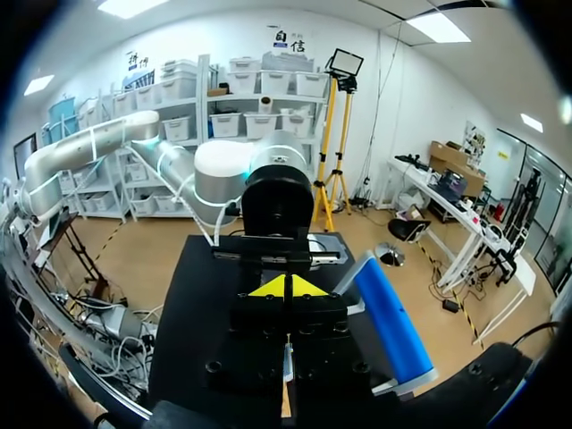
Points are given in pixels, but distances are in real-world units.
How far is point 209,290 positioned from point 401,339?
0.556 m

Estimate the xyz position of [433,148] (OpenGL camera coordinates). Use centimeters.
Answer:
(231.5, 96.5, -228.8)

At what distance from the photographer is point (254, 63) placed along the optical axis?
4.391 ft

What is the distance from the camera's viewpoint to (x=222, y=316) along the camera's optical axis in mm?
463

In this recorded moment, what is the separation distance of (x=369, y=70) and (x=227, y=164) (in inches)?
99.51

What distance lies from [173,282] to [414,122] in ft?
10.620

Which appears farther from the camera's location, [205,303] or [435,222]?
[435,222]

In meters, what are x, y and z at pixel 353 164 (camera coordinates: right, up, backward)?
(0.874, 0.612, -2.441)

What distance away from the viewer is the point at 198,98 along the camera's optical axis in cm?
135.8

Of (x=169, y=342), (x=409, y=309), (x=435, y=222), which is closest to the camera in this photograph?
(x=169, y=342)

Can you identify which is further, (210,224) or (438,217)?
(438,217)

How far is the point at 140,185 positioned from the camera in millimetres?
1699

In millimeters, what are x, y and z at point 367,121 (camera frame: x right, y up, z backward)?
(1027, 1152, -2146)

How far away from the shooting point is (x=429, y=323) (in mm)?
1032

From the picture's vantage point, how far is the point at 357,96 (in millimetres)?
1965

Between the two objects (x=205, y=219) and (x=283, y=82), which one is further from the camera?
(x=283, y=82)

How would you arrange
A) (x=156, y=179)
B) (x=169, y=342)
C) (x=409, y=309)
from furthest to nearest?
(x=156, y=179), (x=409, y=309), (x=169, y=342)

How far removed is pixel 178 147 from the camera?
40.3 centimetres

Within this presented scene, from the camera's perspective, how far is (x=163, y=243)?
1.674 m

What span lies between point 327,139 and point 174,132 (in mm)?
1486

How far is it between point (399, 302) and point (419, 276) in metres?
1.781

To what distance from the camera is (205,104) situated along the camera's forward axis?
4.593ft

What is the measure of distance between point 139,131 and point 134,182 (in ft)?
6.321
